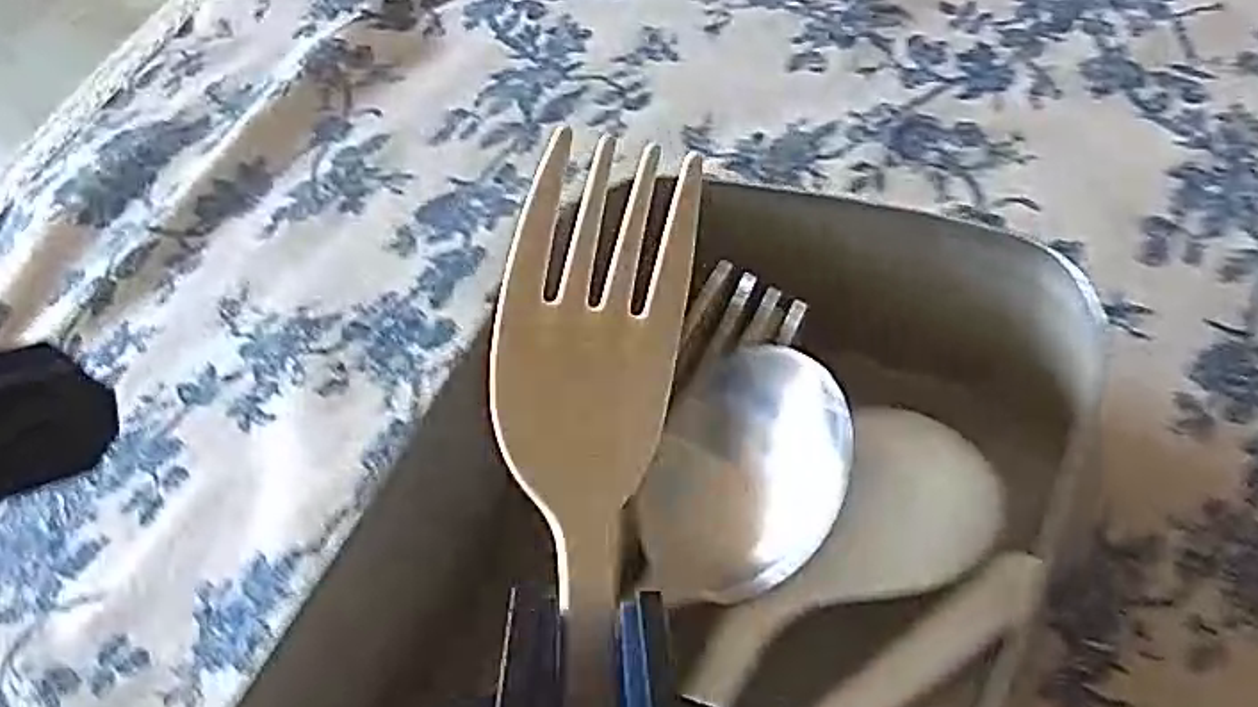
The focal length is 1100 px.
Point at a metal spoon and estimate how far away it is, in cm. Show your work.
Location: (745, 487)
Opposite edges: (699, 600), (799, 352)
Span in pixels = √((799 − 699)² + (600 − 352)²) = 267 px
True span ≈ 5.0 cm
Distance from the camera = focal length × true span ÷ span in pixels = 1100 × 5.0 ÷ 267 = 20.6 cm
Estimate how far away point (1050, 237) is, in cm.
26.7
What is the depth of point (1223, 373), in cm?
22.8
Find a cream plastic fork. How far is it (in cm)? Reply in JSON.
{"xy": [576, 365], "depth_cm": 14.7}
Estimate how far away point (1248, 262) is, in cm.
24.4
